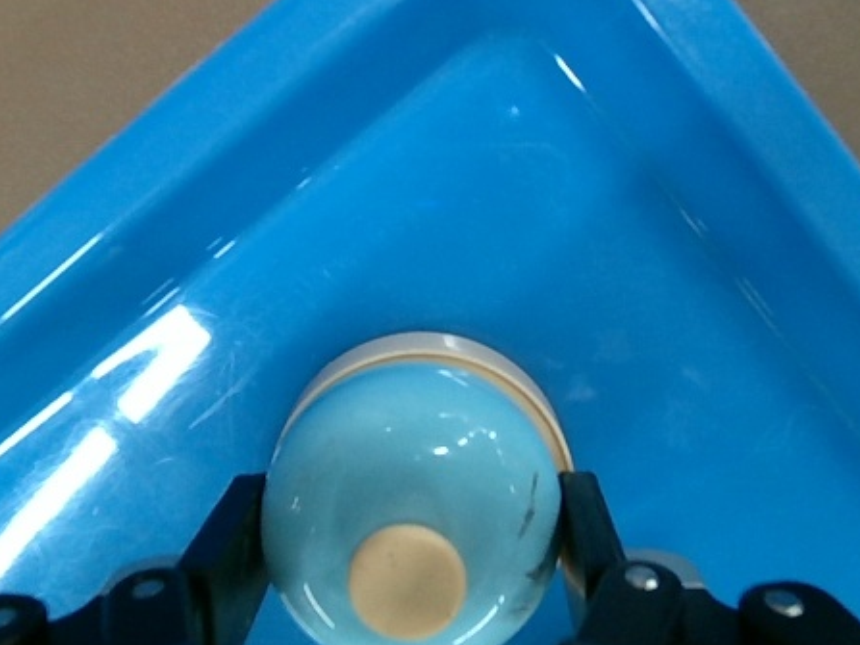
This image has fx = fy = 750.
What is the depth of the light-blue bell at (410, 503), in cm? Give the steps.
Real size ≈ 5.5 cm
Opposite edges: (266, 487), (561, 520)
Size in pixels = √((561 − 266)² + (520 − 487)²) = 297 px
Depth = focal length × real size ÷ size in pixels = 750 × 5.5 ÷ 297 = 13.9 cm
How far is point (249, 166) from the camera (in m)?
0.139
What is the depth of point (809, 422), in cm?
16.5
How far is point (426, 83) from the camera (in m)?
0.157
